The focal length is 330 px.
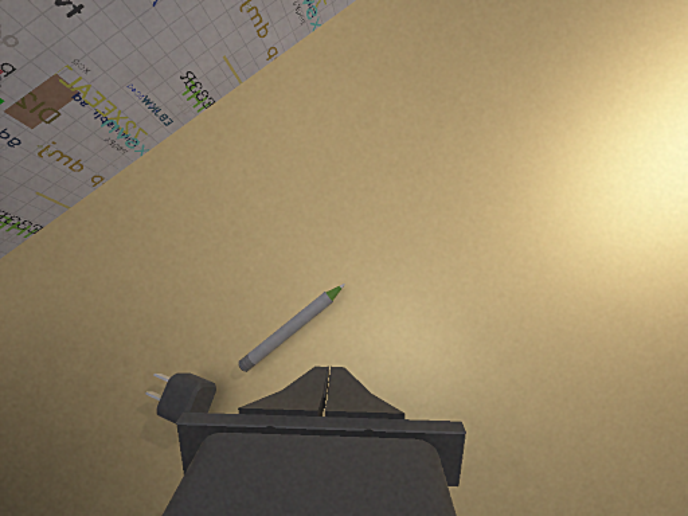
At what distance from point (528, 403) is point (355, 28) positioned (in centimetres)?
34.3

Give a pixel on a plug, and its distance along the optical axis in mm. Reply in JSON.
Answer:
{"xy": [183, 395], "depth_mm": 214}

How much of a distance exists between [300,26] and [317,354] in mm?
607

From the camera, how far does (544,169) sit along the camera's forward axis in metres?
0.23

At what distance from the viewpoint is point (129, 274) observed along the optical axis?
0.947ft

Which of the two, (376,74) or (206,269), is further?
(376,74)

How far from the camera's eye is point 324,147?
0.28 meters

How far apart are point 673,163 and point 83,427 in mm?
447

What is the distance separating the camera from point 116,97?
52.3cm

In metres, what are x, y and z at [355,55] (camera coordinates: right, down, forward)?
(0.011, -0.187, 0.310)

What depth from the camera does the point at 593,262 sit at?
0.20 metres

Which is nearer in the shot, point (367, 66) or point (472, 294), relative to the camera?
point (472, 294)

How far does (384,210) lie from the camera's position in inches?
9.86

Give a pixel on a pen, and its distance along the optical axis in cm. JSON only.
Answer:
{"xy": [288, 329], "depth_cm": 22.8}

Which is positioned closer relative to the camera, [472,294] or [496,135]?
[472,294]

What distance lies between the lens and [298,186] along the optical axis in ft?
0.91

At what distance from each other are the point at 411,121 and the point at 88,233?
1.028 feet

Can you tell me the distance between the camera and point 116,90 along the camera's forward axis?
0.52 m

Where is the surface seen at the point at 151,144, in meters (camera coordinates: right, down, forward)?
(-0.351, -0.207, 0.610)
